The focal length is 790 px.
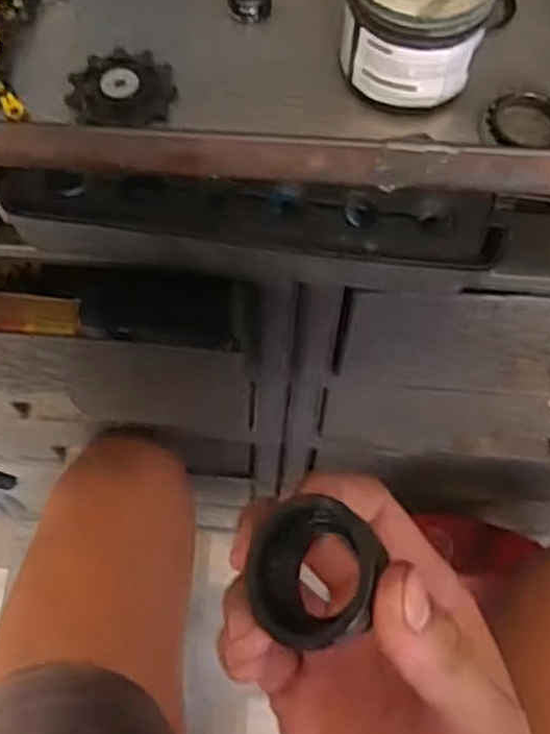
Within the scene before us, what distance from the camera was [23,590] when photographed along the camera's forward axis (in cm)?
60.8

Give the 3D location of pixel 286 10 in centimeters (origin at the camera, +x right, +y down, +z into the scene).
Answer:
(0.5, -15.5, 33.0)

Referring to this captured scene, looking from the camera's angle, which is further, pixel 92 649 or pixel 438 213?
pixel 92 649

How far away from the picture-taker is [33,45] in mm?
316

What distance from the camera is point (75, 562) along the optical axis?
0.60 m

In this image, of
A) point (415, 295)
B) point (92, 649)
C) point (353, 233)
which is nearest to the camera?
point (353, 233)

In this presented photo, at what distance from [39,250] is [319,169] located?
183 mm

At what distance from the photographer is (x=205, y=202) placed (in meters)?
0.39

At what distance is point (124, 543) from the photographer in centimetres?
60.5

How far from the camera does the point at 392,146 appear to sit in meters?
0.28

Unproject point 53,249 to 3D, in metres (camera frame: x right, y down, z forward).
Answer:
(-0.117, -0.062, 0.407)

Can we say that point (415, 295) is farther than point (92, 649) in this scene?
No

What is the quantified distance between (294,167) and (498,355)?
10.26 inches

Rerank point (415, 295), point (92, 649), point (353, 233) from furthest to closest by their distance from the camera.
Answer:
point (92, 649)
point (415, 295)
point (353, 233)

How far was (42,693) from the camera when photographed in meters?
0.53

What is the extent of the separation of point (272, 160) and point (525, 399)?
14.17 inches

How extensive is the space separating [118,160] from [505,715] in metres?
0.22

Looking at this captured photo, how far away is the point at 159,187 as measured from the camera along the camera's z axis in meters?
0.38

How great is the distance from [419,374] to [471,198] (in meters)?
0.20

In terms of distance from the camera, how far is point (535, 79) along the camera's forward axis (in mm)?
316

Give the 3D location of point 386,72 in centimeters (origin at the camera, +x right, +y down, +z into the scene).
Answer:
(4.2, -11.1, 28.9)

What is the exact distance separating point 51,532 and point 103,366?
20.6cm

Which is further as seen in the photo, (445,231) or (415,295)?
(415,295)
